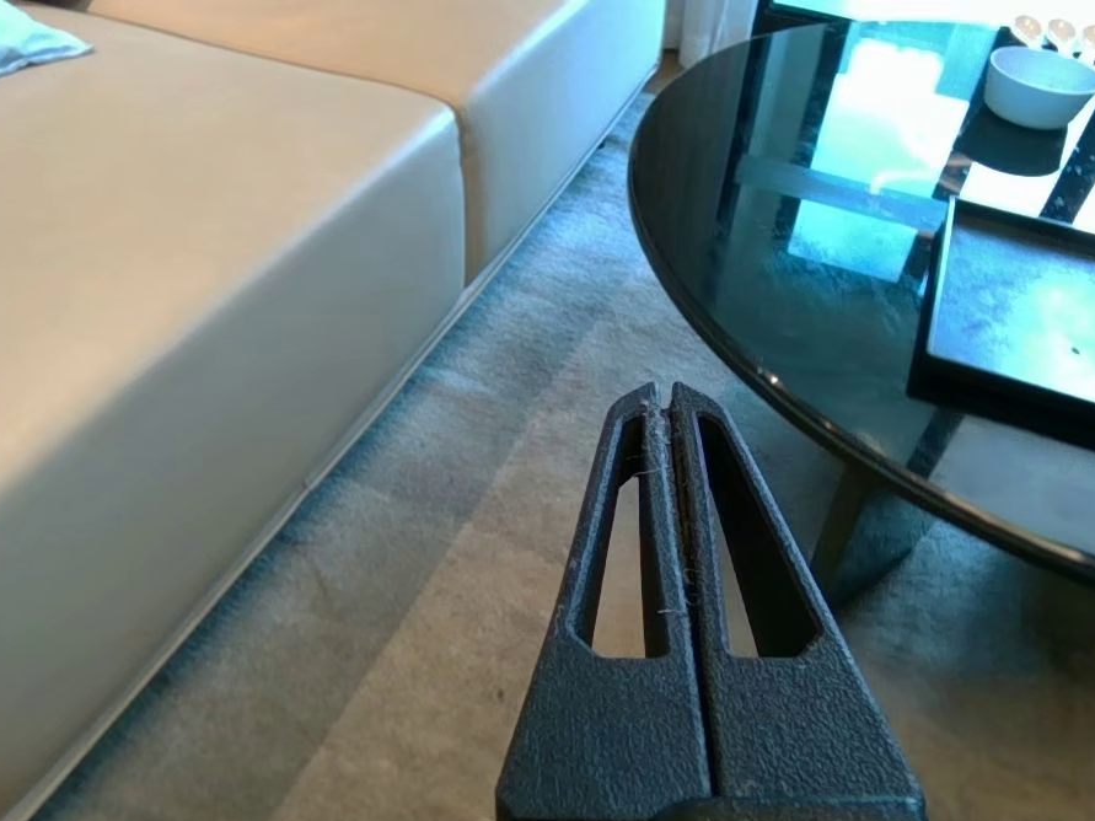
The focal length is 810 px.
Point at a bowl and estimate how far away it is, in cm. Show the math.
Position in the image: (1041, 84)
Edges: (986, 76), (1086, 101)
Apparent size = √((1086 - 986)² + (101 - 76)²) = 103 px
Physical size ≈ 10.5 cm
Distance from the camera = focal length × physical size / apparent size = 810 × 10.5 / 103 = 82.6 cm
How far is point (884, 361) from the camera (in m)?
0.59
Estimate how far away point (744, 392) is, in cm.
118.8
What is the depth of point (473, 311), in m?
1.31
